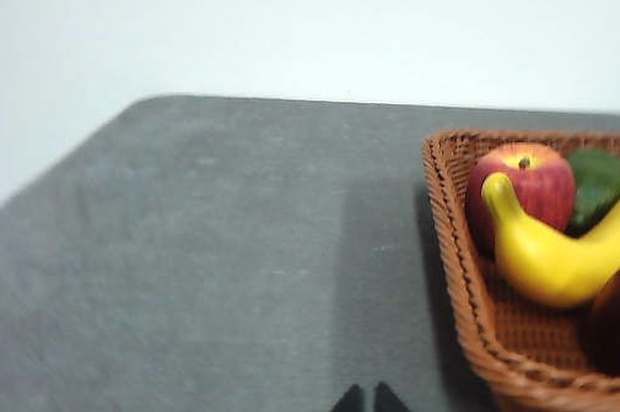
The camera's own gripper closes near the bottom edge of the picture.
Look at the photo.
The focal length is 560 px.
(1) Tell me the end-effector-frame translation to the red apple-like fruit at (539, 173). Round it. Spell it out.
Solution: right: ten centimetres, up: zero centimetres, forward: twenty-four centimetres
(2) How deep is the banana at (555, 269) relative to the fingertips, in the gripper's pointing direction? Round it. Spell it out.
Solution: seventeen centimetres
(3) Tell me whether the banana sits left of the fingers. Write 1 for yes and 0 for no.
Solution: 0
